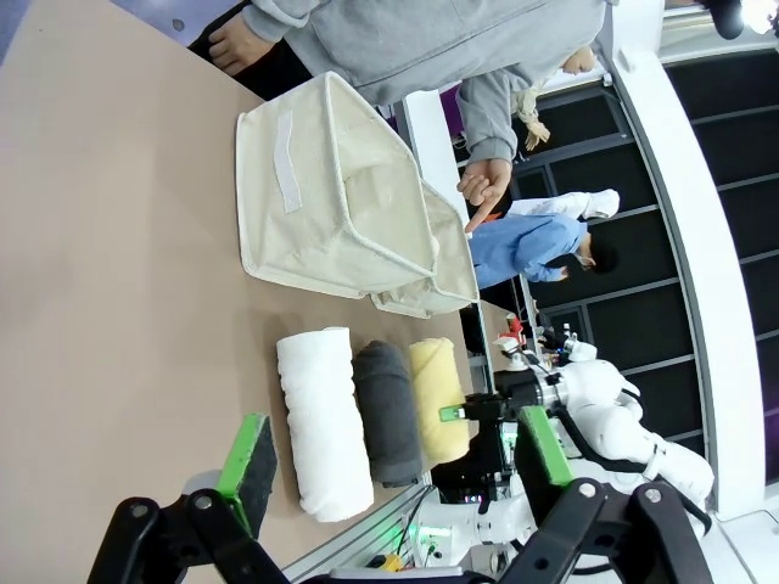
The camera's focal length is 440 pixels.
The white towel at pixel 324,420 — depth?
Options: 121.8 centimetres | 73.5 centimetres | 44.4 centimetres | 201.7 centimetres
44.4 centimetres
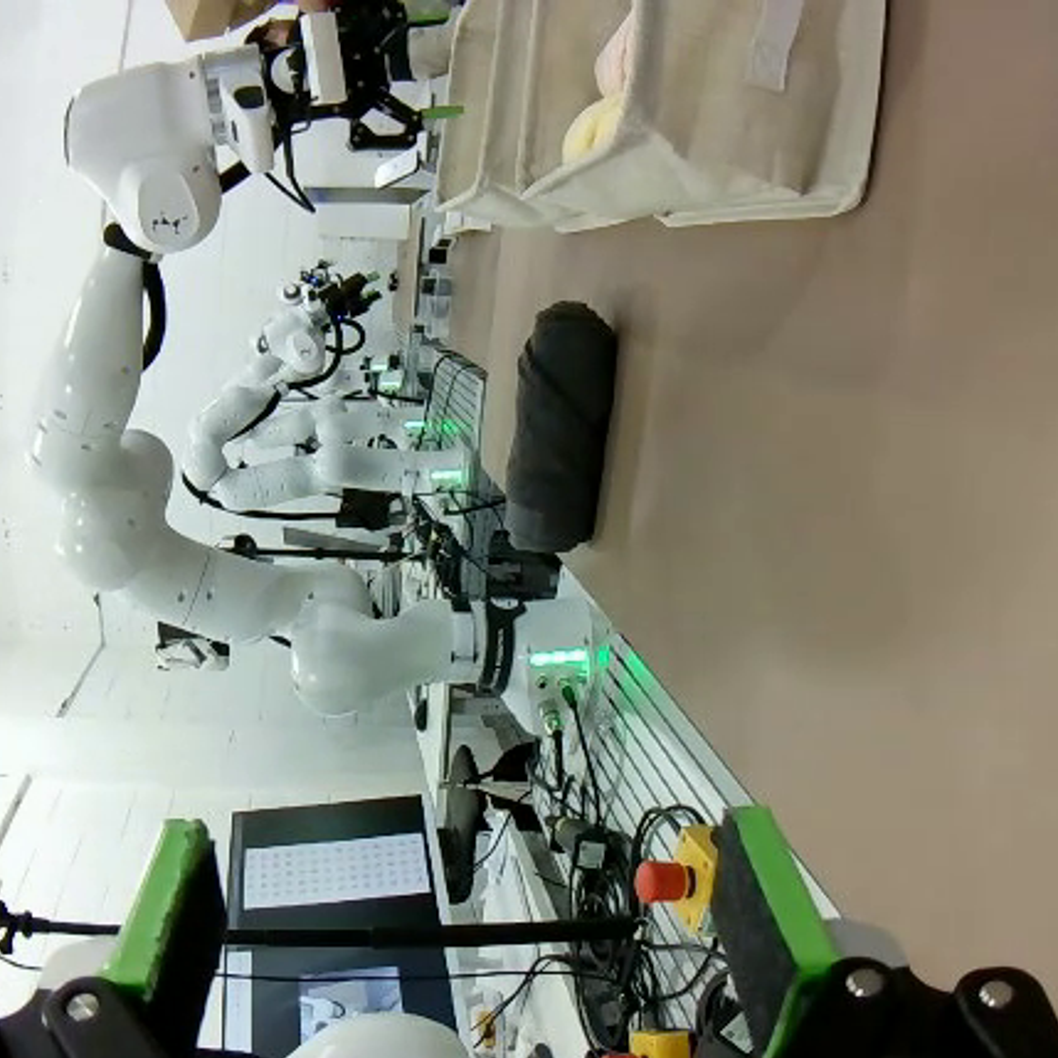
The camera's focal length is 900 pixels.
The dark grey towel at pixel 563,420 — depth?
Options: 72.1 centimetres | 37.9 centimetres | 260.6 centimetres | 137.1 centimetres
72.1 centimetres
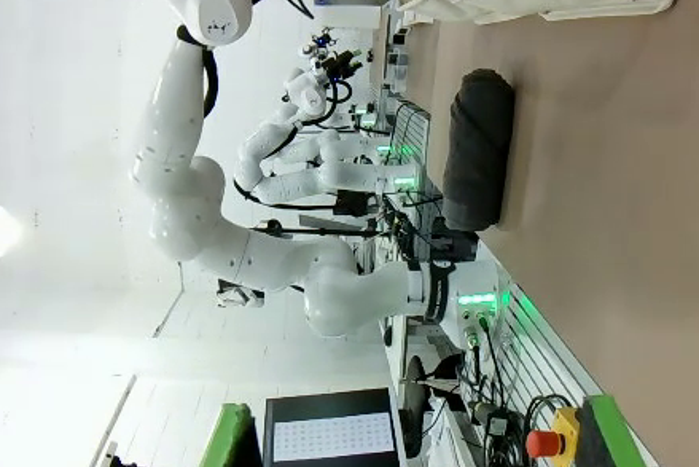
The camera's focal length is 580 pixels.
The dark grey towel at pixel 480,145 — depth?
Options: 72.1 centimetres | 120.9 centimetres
72.1 centimetres
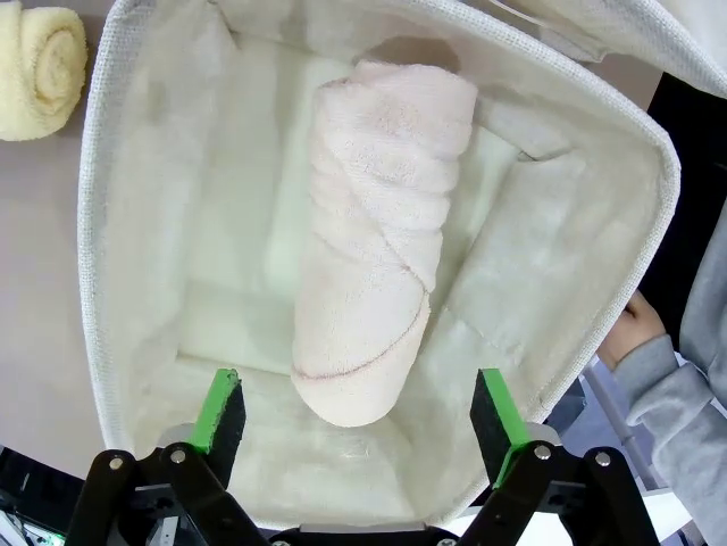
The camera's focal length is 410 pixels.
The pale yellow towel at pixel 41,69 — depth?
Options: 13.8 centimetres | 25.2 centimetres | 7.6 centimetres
13.8 centimetres
